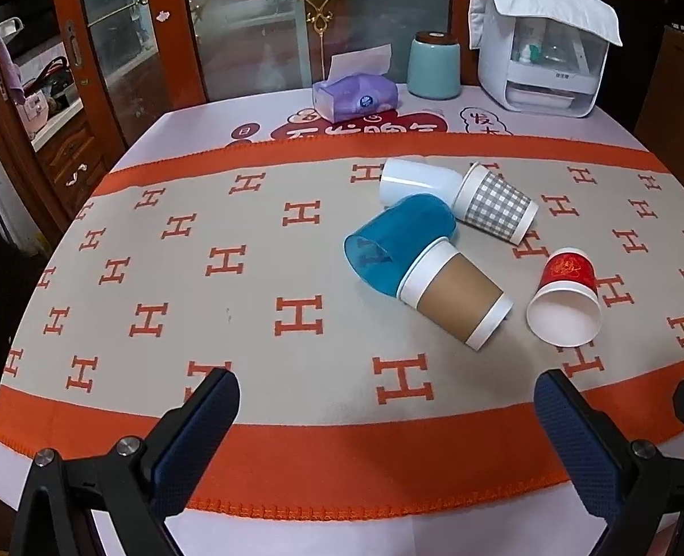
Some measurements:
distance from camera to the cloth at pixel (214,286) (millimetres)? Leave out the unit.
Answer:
362
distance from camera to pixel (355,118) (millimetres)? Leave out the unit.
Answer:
587
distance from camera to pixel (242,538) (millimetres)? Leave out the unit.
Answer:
204
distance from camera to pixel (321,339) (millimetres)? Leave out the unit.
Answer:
311
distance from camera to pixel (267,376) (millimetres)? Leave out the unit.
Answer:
292
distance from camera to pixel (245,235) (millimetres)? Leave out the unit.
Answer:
408
